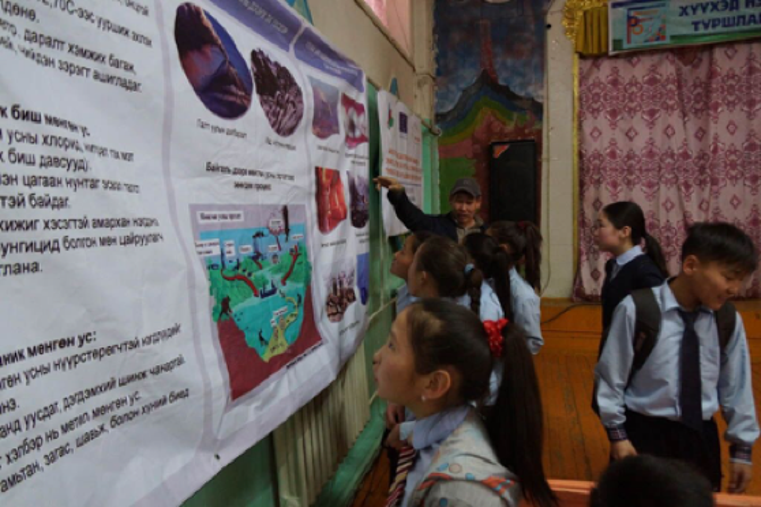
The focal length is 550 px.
### Give me the depth of the diagram of water cycle. (Unit: meters) Reply in plain English.
Depth: 1.51 m.

